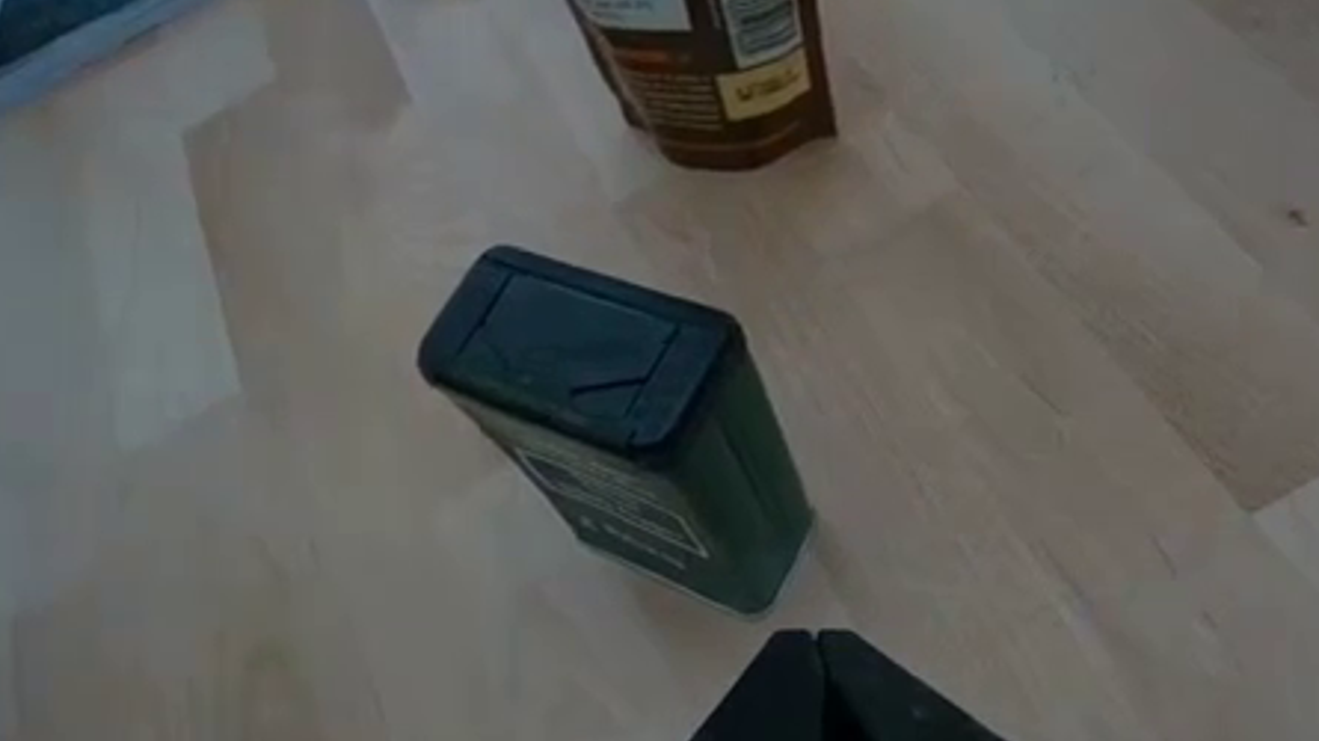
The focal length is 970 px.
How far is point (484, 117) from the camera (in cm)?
32.7
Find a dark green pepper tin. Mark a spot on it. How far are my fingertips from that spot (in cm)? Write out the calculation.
Where the fingertips would meet: at (824, 667), depth ≈ 10.9 cm
Dark green pepper tin: at (594, 369), depth ≈ 16.4 cm
Ahead = object depth - fingertip depth = 16.4 - 10.9 = 5.5 cm
Right of the fingertips ≈ -3.4 cm
Down from the fingertips ≈ -4.1 cm
Total distance = sqrt(ahead^2 + right^2 + down^2) = sqrt(5.5^2 + (-3.4)^2 + (-4.1)^2) = 7.7 cm
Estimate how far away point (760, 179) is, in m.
0.285
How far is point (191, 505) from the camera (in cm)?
28.4
